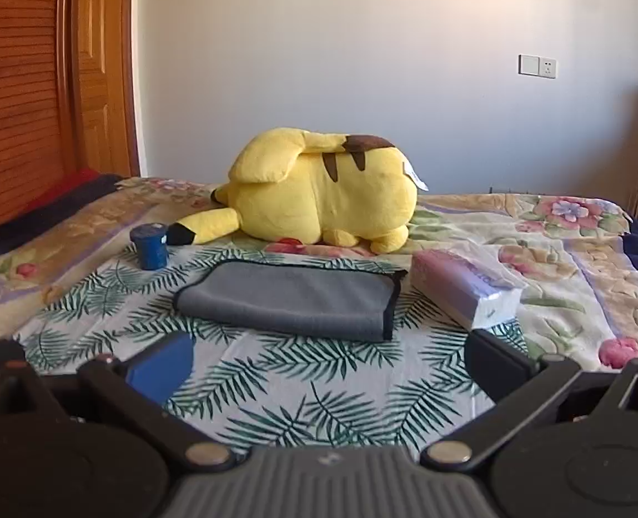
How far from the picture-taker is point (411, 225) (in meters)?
0.91

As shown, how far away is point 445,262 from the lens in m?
0.57

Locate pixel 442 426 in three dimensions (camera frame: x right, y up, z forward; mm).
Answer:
(121, -167, 371)

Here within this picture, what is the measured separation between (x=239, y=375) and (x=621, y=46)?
1946 millimetres

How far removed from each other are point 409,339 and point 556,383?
443mm

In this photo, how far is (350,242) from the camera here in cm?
81.9

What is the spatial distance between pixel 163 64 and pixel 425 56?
4.211 feet

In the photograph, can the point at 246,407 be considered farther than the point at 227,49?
No

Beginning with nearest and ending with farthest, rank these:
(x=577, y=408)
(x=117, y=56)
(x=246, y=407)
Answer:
1. (x=577, y=408)
2. (x=246, y=407)
3. (x=117, y=56)

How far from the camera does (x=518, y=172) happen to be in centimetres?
164.7

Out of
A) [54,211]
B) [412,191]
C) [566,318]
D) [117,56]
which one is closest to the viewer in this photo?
[566,318]

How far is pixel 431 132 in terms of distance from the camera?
5.524ft

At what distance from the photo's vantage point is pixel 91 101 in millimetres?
1600

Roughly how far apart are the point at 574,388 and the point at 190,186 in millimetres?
1196

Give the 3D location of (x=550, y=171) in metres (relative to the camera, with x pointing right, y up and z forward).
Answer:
(1.032, 0.382, 1.600)

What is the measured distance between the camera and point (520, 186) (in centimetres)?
167.1

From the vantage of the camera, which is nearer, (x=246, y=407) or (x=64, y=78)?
(x=246, y=407)

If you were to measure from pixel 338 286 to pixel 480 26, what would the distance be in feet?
4.78

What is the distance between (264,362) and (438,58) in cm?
155.0

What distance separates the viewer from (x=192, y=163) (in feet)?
6.65

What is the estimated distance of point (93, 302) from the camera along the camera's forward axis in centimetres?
57.0

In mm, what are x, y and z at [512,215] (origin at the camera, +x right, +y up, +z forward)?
(484, 105, 946)

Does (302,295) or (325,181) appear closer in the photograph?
(302,295)
